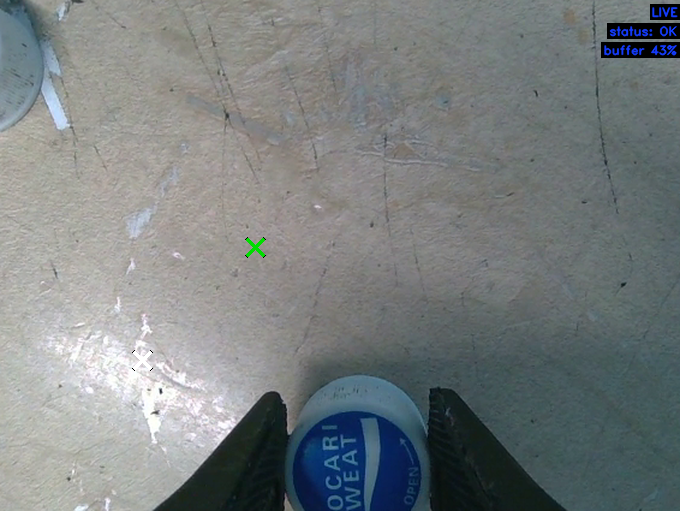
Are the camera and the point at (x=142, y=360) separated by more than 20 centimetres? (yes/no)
no

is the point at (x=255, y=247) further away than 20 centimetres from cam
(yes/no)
no

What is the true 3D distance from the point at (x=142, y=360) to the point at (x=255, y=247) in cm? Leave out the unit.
3.7

